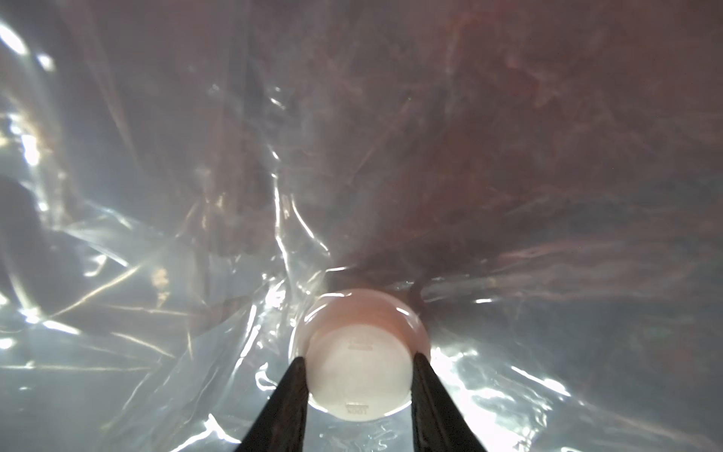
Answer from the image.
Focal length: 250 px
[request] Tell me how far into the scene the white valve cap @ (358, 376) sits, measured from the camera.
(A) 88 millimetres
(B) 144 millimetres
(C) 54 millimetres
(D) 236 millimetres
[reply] A
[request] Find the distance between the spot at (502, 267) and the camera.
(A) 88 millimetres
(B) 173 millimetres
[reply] A
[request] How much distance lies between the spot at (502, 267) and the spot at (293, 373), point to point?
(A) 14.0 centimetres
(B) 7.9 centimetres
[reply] B
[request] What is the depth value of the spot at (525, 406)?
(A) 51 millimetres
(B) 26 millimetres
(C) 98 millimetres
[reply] C
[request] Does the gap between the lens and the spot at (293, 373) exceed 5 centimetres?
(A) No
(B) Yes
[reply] B
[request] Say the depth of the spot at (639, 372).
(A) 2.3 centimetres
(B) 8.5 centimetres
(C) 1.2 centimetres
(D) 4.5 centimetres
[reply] B
